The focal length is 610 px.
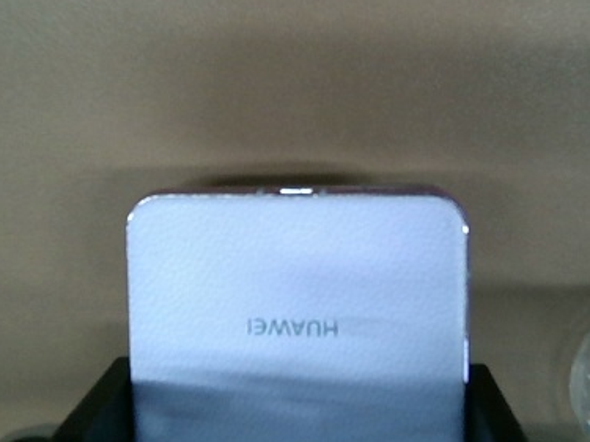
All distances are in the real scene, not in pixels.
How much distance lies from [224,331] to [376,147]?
0.06 metres

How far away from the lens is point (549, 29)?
15.0cm

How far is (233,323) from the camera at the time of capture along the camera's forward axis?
0.13 metres

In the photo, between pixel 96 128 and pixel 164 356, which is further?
pixel 96 128

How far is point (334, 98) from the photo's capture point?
0.512ft

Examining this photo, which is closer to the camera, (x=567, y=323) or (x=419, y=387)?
(x=419, y=387)

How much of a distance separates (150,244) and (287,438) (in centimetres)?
5.1

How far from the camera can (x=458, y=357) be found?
13.0 centimetres

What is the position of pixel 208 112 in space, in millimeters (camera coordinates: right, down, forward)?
(-22, -28, 157)

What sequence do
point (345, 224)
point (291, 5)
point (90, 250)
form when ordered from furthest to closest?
1. point (90, 250)
2. point (291, 5)
3. point (345, 224)

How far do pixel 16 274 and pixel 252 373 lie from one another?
7.7 centimetres

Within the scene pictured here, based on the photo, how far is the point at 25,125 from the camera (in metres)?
0.16

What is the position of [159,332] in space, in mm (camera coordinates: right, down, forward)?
(-29, 24, 137)

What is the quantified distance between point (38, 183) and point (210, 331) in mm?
65

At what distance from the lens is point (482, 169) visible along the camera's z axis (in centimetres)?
16.3

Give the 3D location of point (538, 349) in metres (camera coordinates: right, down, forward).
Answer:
(0.074, 0.039, 0.182)

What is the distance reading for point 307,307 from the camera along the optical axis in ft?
0.43

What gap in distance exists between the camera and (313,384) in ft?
0.44

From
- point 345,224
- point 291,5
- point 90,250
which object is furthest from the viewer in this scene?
point 90,250

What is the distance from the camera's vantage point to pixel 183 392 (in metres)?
0.14

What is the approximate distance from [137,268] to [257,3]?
0.07 meters

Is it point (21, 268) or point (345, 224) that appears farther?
point (21, 268)
